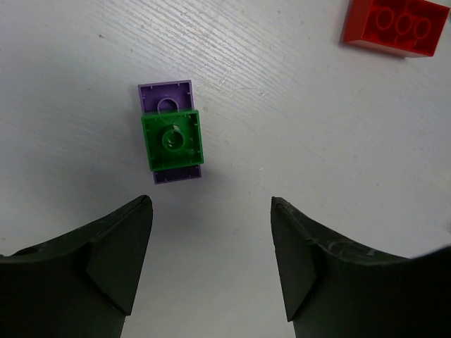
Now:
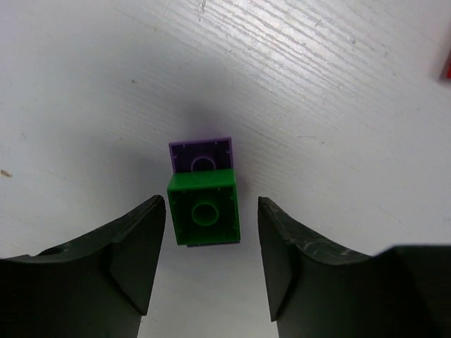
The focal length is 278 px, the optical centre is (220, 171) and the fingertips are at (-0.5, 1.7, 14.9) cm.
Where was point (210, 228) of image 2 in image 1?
[177, 155]
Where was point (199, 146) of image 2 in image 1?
[164, 87]
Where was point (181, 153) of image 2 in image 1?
[148, 93]
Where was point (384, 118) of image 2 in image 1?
[304, 73]
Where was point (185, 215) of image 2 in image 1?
[155, 144]
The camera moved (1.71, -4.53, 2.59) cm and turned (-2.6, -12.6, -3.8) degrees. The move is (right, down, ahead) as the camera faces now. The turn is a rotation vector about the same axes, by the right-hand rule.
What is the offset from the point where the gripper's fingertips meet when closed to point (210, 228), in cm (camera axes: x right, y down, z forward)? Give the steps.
In image 1: (177, 155)
Lens distortion: small
Corrected for the turn = (177, 155) rotated by (2.6, 12.6, 3.8) degrees = (240, 142)
Parallax in y = 142 − 228 = -86 px
Pixels from centre = 142 − 171 = -29 px
Depth = (focal length × move down − pixels from centre × move ahead) ÷ parallax = (278 × (-4.53) − (-29) × 2.59) ÷ (-86) = (-1259.34 − (-75.11)) ÷ (-86) = -1184.23 ÷ (-86) = 13.8 cm
Right of the camera = (x − centre x) × depth ÷ focal length = (210 − 220) × 13.8 ÷ 278 = -0.5 cm
Down from the camera = (y − centre y) × depth ÷ focal length = (228 − 171) × 13.8 ÷ 278 = 2.8 cm
From the fingertips = (right, down, depth) − fingertips = (-0.5, 2.8, 13.8) − (-0.5, 1.7, 14.9) = (0.0, 1.1, -1.1) cm
If I closed now, would that point be between the fingertips? yes
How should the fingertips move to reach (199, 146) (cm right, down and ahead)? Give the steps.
In image 1: (164, 87)
Lens distortion: small
Corrected for the turn = (164, 87) rotated by (2.6, 12.6, 3.8) degrees = (232, 73)
Parallax in y = 73 − 146 = -73 px
Pixels from centre = 73 − 171 = -98 px
Depth = (focal length × move down − pixels from centre × move ahead) ÷ parallax = (278 × (-4.53) − (-98) × 2.59) ÷ (-73) = (-1259.34 − (-253.82)) ÷ (-73) = -1005.52 ÷ (-73) = 13.8 cm
Right of the camera = (x − centre x) × depth ÷ focal length = (199 − 220) × 13.8 ÷ 278 = -1.0 cm
Down from the camera = (y − centre y) × depth ÷ focal length = (146 − 171) × 13.8 ÷ 278 = -1.2 cm
From the fingertips = (right, down, depth) − fingertips = (-1.0, -1.2, 13.8) − (-0.5, 1.7, 14.9) = (-0.5, -2.9, -1.1) cm
If I closed now, would that point be between the fingertips? no
